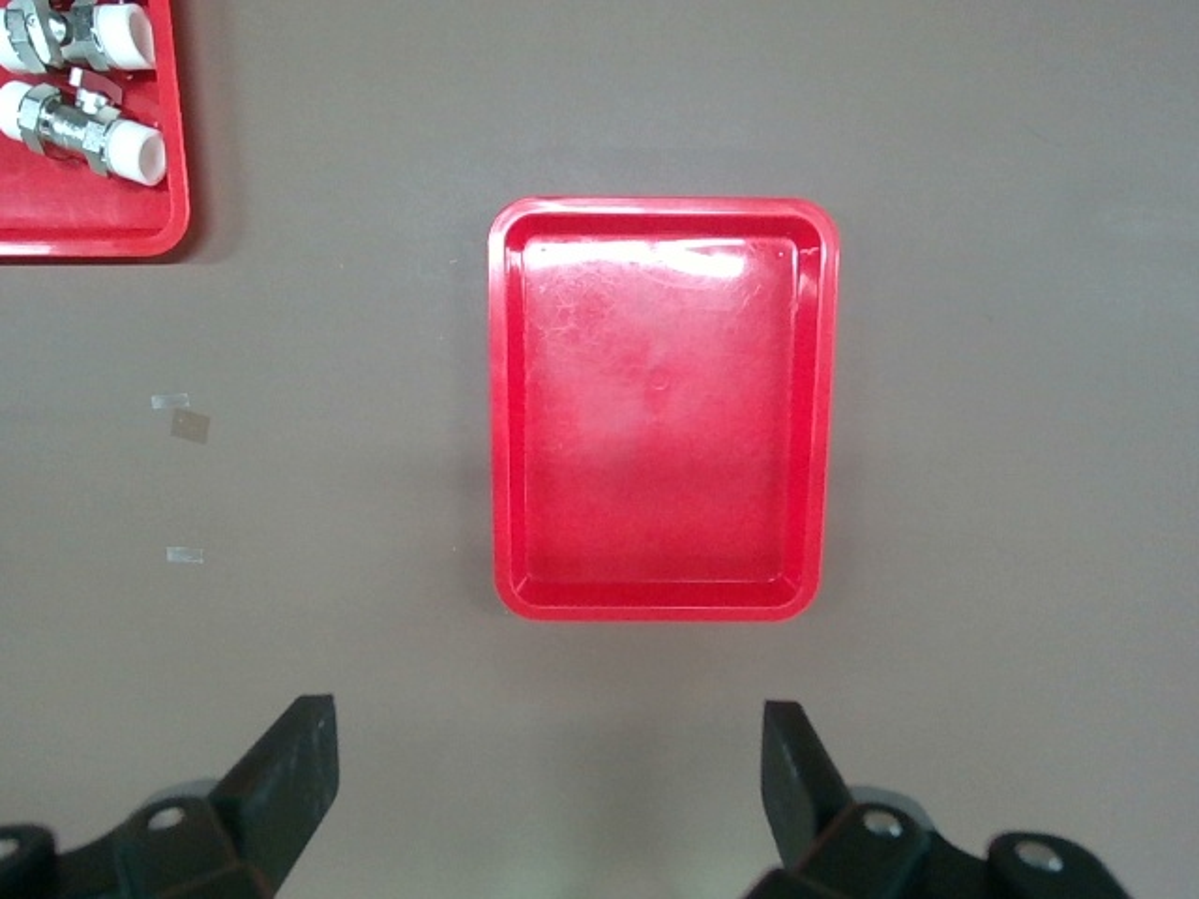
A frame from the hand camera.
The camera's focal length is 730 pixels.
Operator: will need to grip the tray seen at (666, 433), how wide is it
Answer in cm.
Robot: The tray seen at (666, 433): about 26.5 cm.
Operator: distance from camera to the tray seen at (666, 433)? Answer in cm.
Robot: Estimated at 59.4 cm.
